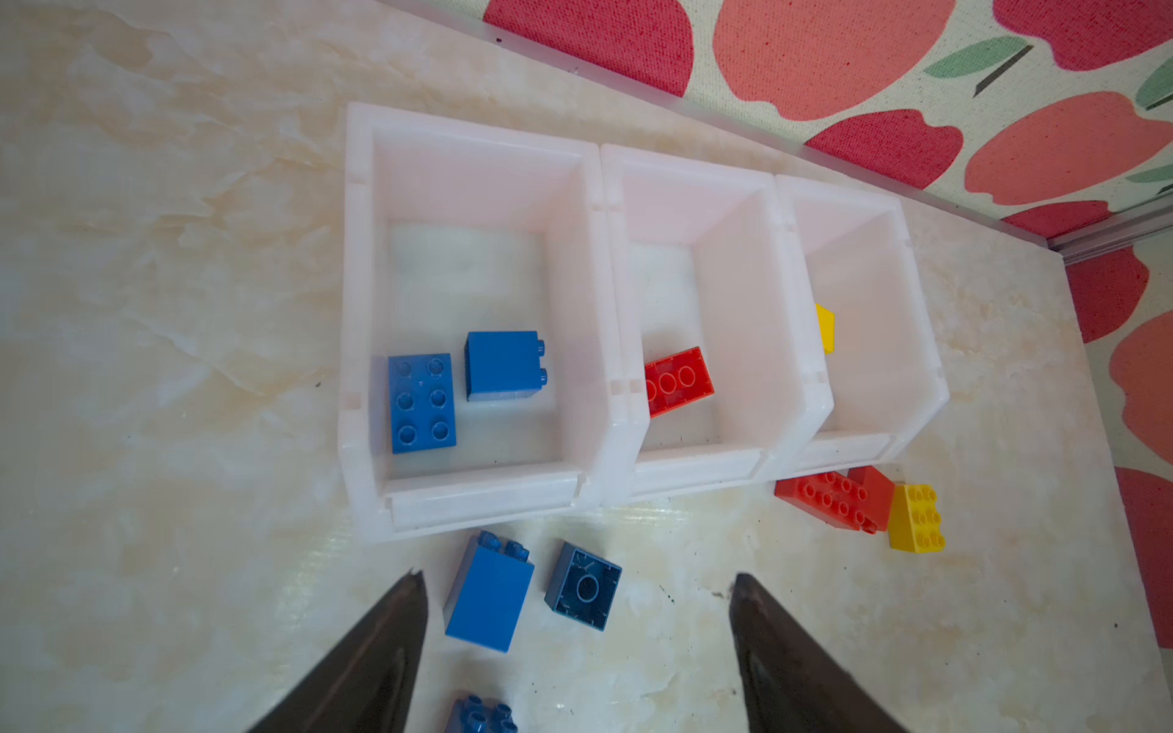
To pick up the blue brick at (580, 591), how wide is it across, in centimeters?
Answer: Approximately 3.6 cm.
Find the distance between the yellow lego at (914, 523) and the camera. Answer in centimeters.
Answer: Approximately 31.5 cm.
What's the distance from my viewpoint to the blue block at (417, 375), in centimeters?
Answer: Approximately 21.6 cm.
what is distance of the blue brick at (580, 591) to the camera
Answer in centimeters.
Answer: Approximately 22.5 cm.
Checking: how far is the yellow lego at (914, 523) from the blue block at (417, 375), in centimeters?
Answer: Approximately 37.4 cm.
